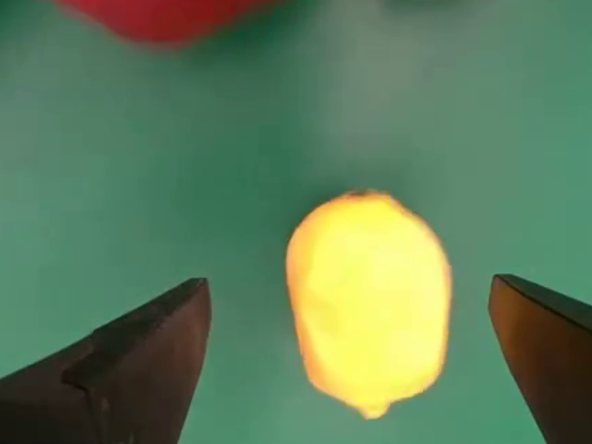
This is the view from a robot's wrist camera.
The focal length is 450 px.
[INFO] Distance (the point at <330, 318>, the point at <113, 410>) (cm): 7
[INFO] the point at <132, 238> → the point at <565, 54> length (cm): 17
[INFO] depth reading for the point at <50, 267> (cm): 16
[INFO] the point at <330, 318> or the point at <565, 54> in front: point at <330, 318>
[INFO] proximity winner the point at <113, 410> vs the point at <181, 127>: point at <113, 410>
[INFO] the point at <331, 120> observed depth (cm): 16
[INFO] estimated depth of the point at <132, 238> (cm): 16
